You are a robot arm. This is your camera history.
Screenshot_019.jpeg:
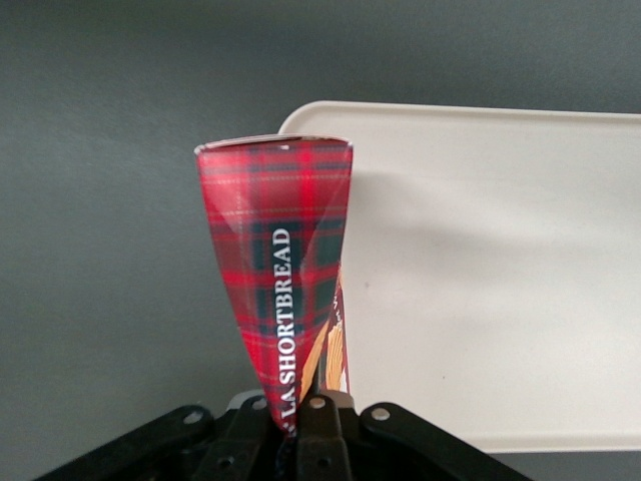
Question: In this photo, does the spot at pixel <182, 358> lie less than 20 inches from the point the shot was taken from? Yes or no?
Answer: yes

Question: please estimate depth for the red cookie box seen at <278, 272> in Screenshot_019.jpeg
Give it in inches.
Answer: 3.9 inches

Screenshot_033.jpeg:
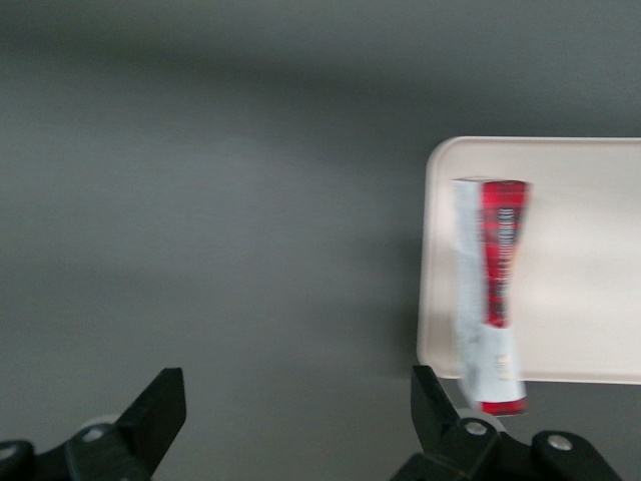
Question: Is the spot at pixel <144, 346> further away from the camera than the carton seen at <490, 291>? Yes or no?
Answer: yes

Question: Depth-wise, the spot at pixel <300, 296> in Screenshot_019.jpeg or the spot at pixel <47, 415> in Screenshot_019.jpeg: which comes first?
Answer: the spot at pixel <300, 296> in Screenshot_019.jpeg

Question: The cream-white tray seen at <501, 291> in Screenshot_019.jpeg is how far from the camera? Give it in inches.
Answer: 11.6 inches

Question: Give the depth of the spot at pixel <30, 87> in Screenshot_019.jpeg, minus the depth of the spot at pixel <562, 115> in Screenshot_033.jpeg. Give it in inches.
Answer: -5.5 inches

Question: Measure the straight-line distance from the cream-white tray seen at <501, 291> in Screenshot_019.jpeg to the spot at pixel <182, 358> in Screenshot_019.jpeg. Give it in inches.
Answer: 9.8 inches

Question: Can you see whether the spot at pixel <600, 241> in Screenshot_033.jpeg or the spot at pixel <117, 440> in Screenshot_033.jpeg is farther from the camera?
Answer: the spot at pixel <600, 241> in Screenshot_033.jpeg

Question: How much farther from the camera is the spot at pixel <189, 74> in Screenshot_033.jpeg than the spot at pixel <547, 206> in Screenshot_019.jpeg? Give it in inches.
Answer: 4.9 inches

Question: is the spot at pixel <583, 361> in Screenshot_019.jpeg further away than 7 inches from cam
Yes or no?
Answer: yes

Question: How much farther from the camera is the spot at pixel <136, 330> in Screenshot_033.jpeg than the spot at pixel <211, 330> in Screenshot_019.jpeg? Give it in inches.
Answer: 6.7 inches

